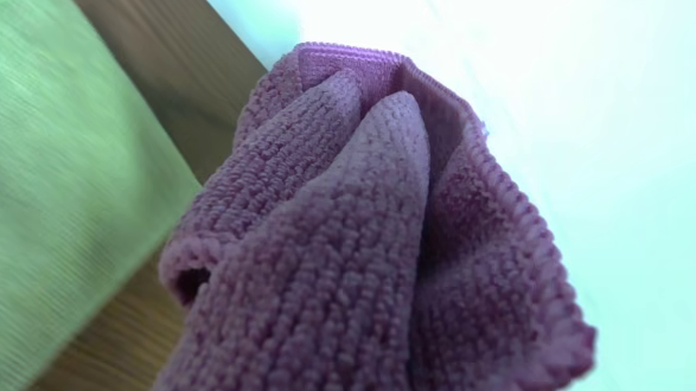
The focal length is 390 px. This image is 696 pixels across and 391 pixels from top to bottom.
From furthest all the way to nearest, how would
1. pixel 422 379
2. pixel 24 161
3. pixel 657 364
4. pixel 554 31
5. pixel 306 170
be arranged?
pixel 657 364 > pixel 554 31 > pixel 24 161 > pixel 306 170 > pixel 422 379

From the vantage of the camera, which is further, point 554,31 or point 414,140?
point 554,31

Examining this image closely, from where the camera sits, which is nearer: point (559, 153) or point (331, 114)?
point (331, 114)

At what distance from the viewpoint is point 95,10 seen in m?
0.24

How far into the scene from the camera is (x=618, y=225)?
0.39 m

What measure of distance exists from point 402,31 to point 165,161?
0.695ft

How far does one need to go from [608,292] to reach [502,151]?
0.800 ft

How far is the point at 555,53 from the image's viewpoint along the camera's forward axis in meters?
0.29

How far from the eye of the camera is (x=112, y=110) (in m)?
0.18

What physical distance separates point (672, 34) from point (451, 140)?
0.27 meters

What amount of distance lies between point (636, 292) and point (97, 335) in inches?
20.89

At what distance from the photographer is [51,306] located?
159 millimetres

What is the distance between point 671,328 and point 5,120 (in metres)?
0.65

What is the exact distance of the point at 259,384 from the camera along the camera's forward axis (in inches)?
1.93

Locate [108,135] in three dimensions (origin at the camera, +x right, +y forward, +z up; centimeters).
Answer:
(-11.5, 18.3, 2.9)

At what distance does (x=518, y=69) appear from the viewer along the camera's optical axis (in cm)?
30.8

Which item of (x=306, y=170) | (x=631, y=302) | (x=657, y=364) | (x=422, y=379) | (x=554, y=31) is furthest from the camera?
(x=657, y=364)

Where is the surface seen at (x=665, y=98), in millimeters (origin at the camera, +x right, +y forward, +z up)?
(245, 295, 75)

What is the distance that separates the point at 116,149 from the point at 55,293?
70mm

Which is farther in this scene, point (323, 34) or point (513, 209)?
point (323, 34)

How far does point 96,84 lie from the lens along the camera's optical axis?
0.18m

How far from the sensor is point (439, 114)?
11.2 centimetres

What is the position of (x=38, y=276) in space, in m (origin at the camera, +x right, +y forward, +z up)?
(-0.127, 0.156, -0.033)
